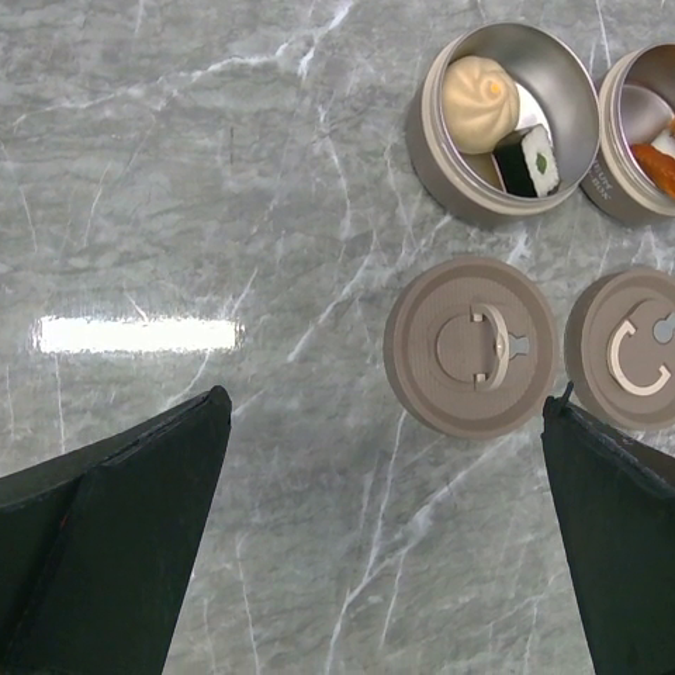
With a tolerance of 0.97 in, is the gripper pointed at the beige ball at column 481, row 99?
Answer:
No
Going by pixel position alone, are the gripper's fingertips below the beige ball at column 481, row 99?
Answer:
Yes
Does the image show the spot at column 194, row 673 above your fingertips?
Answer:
No
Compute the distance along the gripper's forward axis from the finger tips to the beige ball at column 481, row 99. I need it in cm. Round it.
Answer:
Approximately 24 cm
